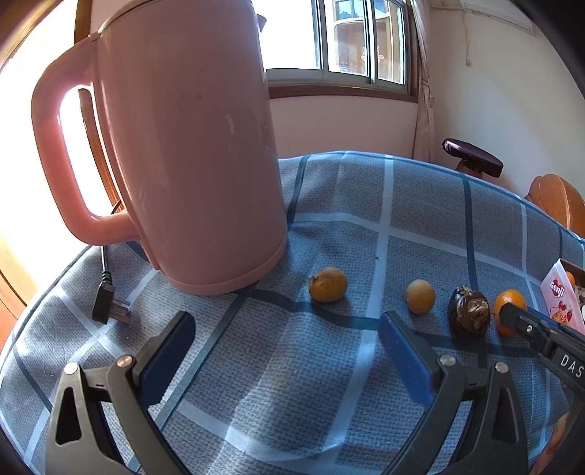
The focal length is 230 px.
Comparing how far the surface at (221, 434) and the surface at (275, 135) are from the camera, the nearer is the surface at (221, 434).
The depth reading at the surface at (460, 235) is 186 millimeters.
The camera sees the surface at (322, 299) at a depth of 157 millimeters.
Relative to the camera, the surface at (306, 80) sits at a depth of 917 millimeters.
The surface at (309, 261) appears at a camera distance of 199 millimeters.
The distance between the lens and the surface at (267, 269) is 189 millimeters.
